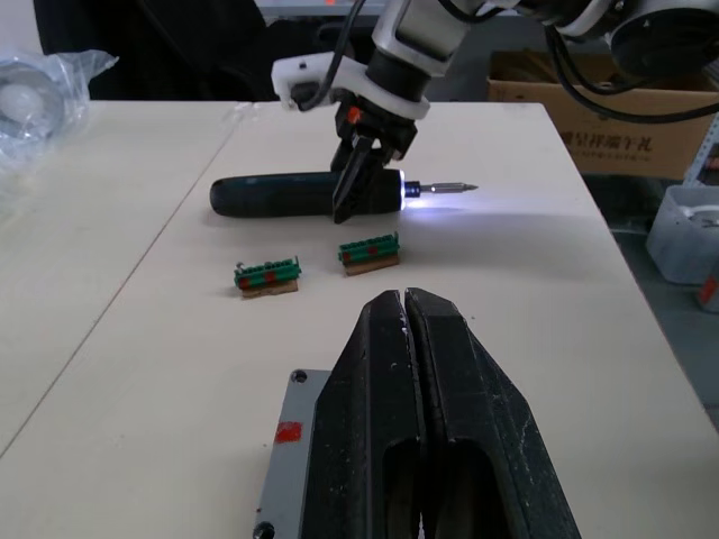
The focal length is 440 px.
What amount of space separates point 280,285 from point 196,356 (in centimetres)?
7.8

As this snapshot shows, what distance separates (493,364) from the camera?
0.229 feet

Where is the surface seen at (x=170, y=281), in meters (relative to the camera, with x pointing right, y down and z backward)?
(-0.149, 0.010, -0.345)

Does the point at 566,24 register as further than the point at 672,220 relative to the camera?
No

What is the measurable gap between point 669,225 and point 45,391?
1.29 metres

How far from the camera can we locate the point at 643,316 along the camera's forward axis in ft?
0.98

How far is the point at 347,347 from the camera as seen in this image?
0.245ft

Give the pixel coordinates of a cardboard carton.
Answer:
(629, 106)

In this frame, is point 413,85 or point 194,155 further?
point 194,155

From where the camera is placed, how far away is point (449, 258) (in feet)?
1.15

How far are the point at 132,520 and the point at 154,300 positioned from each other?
0.16 metres

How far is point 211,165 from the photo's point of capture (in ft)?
1.58

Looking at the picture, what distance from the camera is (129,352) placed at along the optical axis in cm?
29.4

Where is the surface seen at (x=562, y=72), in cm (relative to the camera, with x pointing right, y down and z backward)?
(16.2, -15.8, -35.2)

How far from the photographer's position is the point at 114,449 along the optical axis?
243 millimetres

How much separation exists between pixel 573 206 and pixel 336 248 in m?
0.22

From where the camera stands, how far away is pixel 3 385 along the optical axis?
0.911 ft

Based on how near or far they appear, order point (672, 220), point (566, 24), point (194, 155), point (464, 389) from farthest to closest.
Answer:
point (672, 220) → point (194, 155) → point (566, 24) → point (464, 389)
